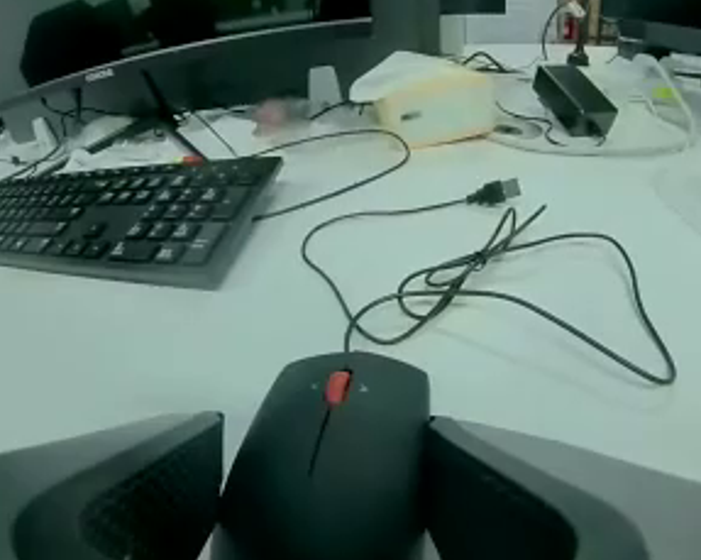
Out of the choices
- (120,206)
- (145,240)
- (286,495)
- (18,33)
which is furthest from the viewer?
(18,33)

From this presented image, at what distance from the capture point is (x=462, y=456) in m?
0.090

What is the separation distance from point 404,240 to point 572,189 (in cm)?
14.3

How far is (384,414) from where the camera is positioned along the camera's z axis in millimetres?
111

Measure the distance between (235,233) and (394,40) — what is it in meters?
0.358

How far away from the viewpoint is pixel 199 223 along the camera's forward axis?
0.701 feet

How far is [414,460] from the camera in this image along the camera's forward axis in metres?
0.106

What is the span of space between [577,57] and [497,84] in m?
0.146

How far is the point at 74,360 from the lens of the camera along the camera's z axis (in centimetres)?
16.6

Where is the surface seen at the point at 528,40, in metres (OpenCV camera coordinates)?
(1.277, -1.650, 2.148)

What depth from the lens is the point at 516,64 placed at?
0.567 metres

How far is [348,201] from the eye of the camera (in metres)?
0.259

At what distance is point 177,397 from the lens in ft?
0.490

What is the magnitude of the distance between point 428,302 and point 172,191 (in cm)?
19.3

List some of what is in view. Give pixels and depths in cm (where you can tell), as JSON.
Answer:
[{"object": "black keyboard", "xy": [106, 218], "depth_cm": 23.4}, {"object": "black computer mouse", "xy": [326, 541], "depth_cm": 8.5}, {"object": "white desk", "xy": [15, 365], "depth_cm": 16.3}, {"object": "loose black cable", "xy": [501, 272]}]

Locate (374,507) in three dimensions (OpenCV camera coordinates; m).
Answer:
(0.007, 0.061, 0.093)

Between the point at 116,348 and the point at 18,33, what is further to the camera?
the point at 18,33

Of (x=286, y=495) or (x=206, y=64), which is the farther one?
(x=206, y=64)
